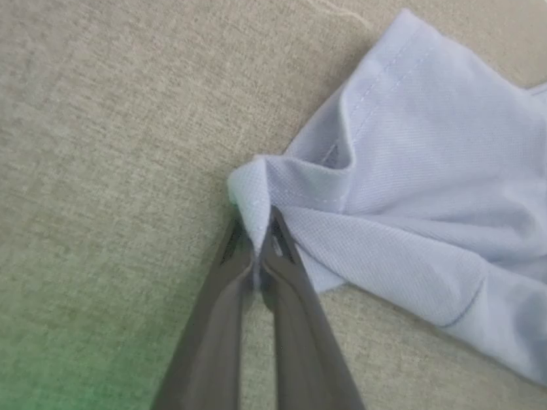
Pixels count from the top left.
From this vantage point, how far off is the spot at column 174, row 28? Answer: I'd estimate 103mm.
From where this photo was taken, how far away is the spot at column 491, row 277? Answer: The depth is 128mm.
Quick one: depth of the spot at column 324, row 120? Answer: 118mm, roughly.
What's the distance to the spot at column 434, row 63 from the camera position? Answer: Its depth is about 127mm.
